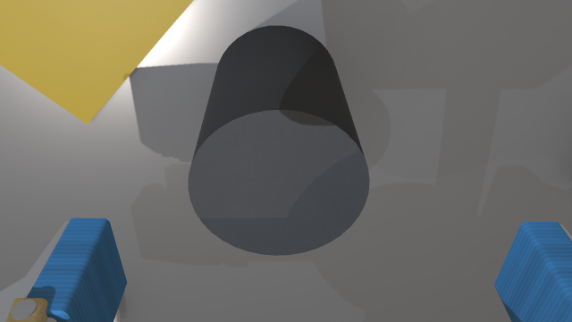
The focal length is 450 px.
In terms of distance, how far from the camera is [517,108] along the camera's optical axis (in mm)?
156

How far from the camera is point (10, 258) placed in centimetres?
18.9

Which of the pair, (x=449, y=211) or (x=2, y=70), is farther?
(x=449, y=211)

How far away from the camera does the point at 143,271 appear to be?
0.642ft

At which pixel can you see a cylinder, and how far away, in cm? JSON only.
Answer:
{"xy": [278, 148], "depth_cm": 9.5}

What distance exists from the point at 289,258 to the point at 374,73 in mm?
89

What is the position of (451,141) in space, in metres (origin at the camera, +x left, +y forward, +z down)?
(-0.061, 0.163, -0.007)

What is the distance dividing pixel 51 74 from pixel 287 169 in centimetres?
9.1

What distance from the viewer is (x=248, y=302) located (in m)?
0.209

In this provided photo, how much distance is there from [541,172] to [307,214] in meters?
0.115

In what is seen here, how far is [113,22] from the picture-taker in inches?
5.23

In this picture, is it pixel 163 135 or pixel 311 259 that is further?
pixel 311 259

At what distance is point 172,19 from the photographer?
0.133 m

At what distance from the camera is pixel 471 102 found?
0.154m

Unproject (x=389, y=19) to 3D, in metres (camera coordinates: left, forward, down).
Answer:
(-0.032, 0.138, -0.044)

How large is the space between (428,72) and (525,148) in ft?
0.169

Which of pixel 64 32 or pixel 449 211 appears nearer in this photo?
pixel 64 32

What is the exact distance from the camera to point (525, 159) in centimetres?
16.8
